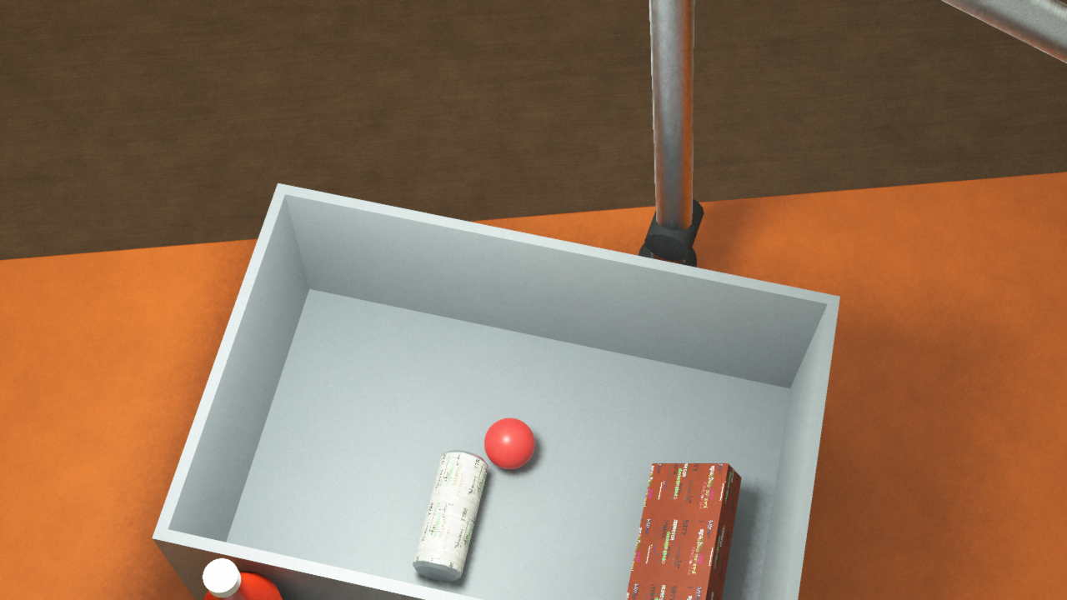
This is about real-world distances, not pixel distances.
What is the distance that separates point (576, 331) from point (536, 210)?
0.862 m

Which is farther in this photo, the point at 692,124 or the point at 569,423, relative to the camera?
the point at 569,423

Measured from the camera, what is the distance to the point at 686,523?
1538 mm

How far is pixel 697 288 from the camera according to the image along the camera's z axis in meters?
1.516

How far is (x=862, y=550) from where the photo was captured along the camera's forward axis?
5.229 feet

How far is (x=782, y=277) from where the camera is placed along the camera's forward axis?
174.7 centimetres

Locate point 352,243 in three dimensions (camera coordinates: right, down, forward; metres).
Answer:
(-0.200, -0.062, 1.597)

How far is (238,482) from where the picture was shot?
1583 mm

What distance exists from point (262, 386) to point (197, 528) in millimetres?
196

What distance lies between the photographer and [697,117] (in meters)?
2.601

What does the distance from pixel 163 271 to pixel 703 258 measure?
25.53 inches

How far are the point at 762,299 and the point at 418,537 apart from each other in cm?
45.4

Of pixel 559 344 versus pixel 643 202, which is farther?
pixel 643 202

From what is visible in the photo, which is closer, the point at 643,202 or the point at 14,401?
the point at 14,401

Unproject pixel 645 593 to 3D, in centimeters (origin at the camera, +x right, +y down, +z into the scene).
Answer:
(11.8, 30.8, 152.0)

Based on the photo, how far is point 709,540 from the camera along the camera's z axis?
1.514 m

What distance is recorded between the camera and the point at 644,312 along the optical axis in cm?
159.0
